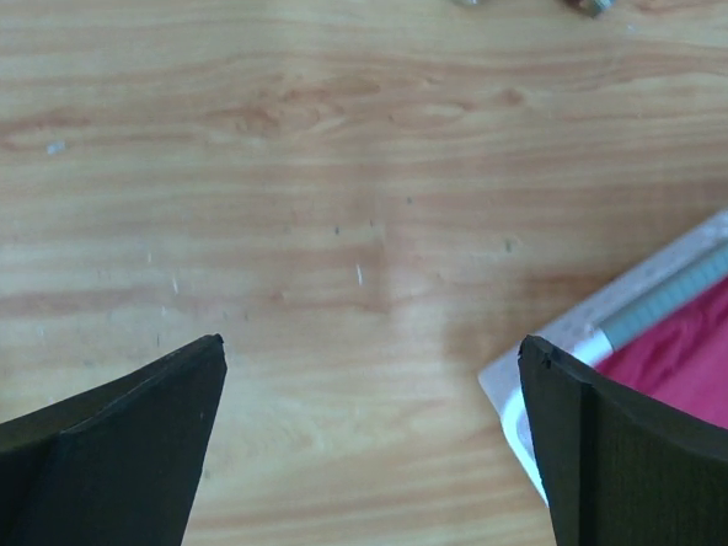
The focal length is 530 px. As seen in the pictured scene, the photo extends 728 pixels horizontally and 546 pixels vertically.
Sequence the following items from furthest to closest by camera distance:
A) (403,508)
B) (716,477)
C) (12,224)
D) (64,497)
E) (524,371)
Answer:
(403,508) → (12,224) → (524,371) → (64,497) → (716,477)

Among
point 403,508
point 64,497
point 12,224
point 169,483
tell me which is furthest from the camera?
point 403,508

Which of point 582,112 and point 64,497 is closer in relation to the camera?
point 64,497

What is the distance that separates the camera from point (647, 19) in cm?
30.8

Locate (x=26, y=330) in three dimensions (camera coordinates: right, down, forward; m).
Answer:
(-0.189, 0.032, 0.305)

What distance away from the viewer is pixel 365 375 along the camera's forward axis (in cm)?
32.0

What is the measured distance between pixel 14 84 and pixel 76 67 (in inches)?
1.33

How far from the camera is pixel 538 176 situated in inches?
12.35

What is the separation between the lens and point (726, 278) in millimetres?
255

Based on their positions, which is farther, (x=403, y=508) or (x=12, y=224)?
(x=403, y=508)

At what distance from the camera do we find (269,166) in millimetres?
304

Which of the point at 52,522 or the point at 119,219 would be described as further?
the point at 119,219

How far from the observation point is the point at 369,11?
298 millimetres

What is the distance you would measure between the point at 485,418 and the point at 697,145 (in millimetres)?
217

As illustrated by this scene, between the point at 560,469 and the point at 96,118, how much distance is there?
0.29 metres

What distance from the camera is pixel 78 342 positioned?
308 mm

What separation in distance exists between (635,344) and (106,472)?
0.806 ft

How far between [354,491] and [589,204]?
0.751 feet

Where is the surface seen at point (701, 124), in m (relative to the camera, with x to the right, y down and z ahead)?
(0.211, -0.092, 0.316)

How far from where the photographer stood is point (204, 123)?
30.0cm

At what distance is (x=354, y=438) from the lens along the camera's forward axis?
12.73 inches

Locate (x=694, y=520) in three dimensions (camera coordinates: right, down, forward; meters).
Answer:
(0.040, 0.030, 0.062)

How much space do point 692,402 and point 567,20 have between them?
22.7 cm
